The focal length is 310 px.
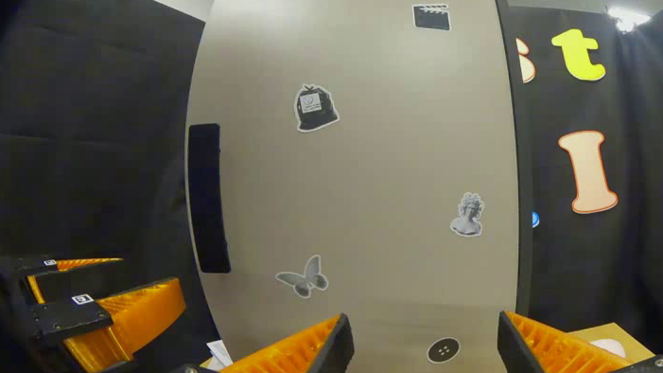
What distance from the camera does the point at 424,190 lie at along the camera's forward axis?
288 mm

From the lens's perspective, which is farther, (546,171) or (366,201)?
(546,171)

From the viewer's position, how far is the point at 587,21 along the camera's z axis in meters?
0.751

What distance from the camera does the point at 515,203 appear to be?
0.960 ft

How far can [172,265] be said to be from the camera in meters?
0.866

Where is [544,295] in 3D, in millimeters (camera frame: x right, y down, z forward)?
(606, 386, 681)

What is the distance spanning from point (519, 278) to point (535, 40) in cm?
109.3

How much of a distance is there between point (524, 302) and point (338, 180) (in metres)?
0.286

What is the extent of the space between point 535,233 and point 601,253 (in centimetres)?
25.0

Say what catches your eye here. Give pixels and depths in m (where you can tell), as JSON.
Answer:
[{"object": "cabinet door", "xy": [372, 166], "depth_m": 0.284}, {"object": "black handle", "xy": [208, 198]}]

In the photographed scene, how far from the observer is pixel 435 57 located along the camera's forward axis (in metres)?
0.283

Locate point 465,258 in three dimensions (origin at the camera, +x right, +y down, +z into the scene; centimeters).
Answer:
(14.0, 9.0, 29.3)

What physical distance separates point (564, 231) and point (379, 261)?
2.489 feet

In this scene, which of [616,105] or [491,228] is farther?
[616,105]

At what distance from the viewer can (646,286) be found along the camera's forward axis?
50.8 cm

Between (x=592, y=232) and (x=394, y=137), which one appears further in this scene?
(x=592, y=232)

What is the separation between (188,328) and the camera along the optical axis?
2.755 ft

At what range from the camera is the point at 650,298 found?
1.576 feet
